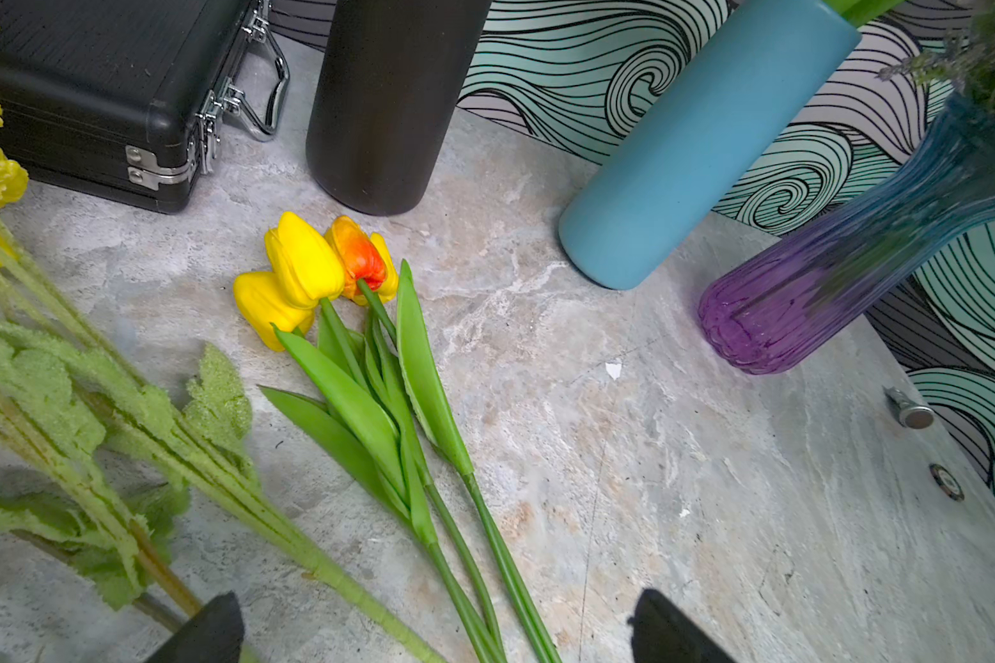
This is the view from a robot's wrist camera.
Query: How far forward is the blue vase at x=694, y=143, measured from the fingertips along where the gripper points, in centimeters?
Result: Roughly 28.9 cm.
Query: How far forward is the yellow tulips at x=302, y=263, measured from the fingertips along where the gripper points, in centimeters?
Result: Roughly 15.3 cm.
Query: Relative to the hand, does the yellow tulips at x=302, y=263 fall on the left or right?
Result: It's left for the yellow tulips at x=302, y=263.
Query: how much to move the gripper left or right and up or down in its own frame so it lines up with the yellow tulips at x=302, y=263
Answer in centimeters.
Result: The gripper should go 6.8 cm to the left and 3.1 cm up.
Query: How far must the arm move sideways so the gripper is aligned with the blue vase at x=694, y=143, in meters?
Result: I'd say 0.191 m to the right.
